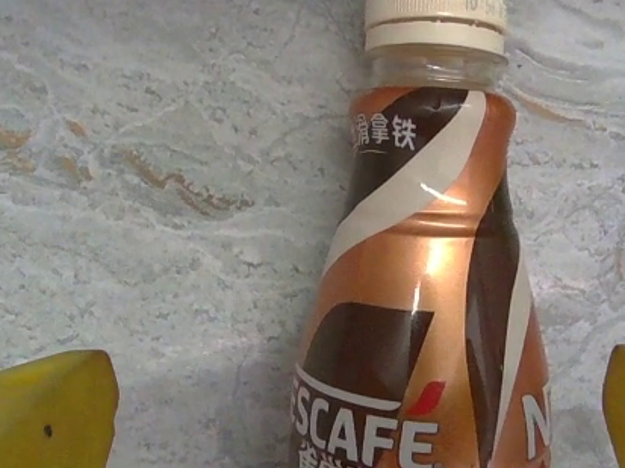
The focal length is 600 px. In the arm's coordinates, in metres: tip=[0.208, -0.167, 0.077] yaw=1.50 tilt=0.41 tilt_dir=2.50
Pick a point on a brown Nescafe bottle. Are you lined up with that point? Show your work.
Brown Nescafe bottle: at (425, 296)
Going straight down, the gripper lands at: (324, 314)
Gap right in the picture: about 0.018 m
Gap up in the picture: about 0.006 m
Picture right, in the arm's axes = (cos(yaw), sin(yaw)) = (cos(1.50), sin(1.50)) = (0.071, 0.997)
Picture up, in the arm's axes = (-sin(yaw), cos(yaw)) = (-0.997, 0.071)
Move = gap right * picture right + gap up * picture up = 0.018 * (0.071, 0.997) + 0.006 * (-0.997, 0.071) = (-0.005, 0.018) m
New position = tip + move = (0.208, -0.167) + (-0.005, 0.018) = (0.203, -0.149) m
Distance to move = sqrt((-0.005)^2 + 0.018^2) = 0.019 m
Lined up (within 0.02 m)? 0.019 < 0.02, so yes
